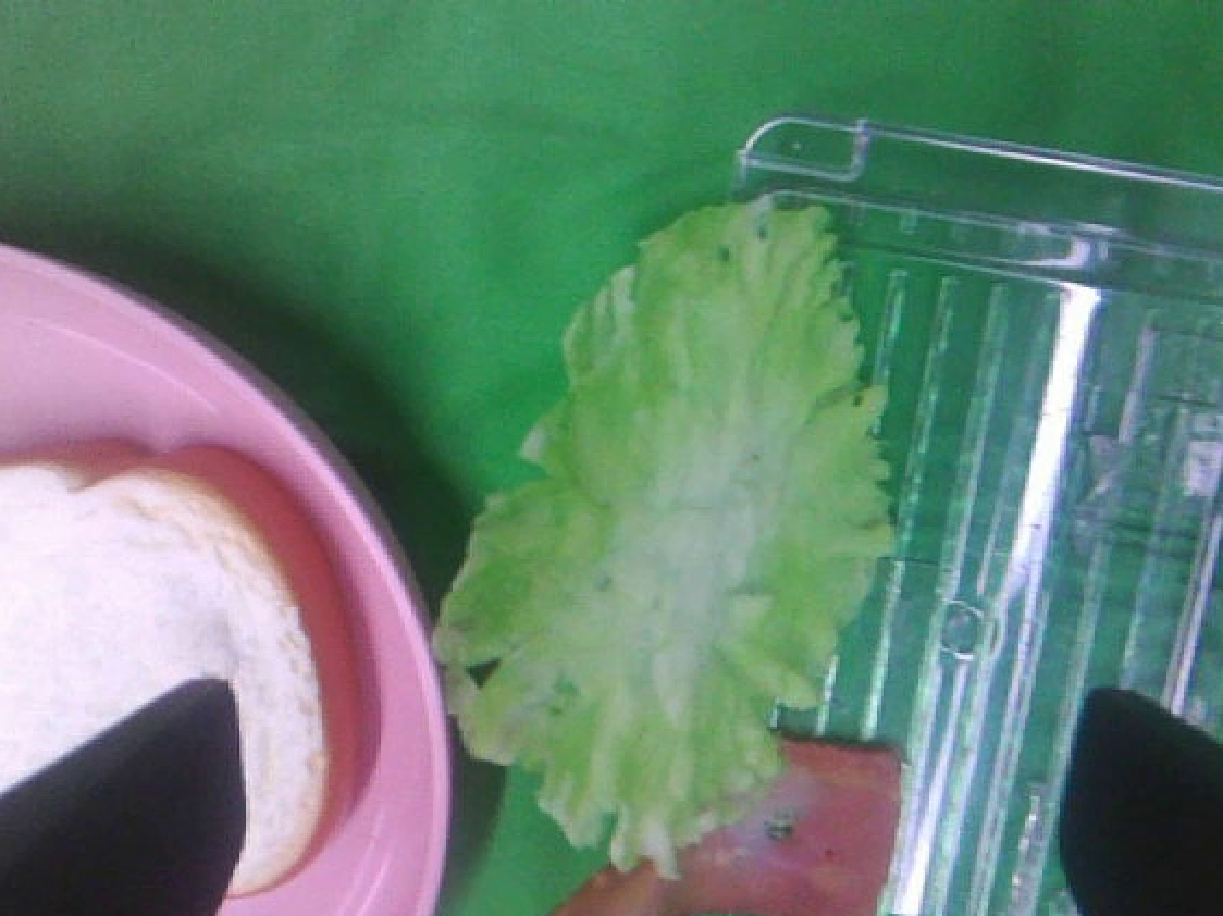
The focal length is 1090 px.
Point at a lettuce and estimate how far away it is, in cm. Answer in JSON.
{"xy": [662, 588], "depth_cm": 18.1}
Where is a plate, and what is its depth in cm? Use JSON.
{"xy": [72, 357], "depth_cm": 22.0}
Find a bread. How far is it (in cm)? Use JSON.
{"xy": [120, 582], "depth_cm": 21.4}
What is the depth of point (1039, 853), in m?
0.25
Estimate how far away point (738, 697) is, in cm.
21.1
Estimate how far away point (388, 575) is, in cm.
20.5
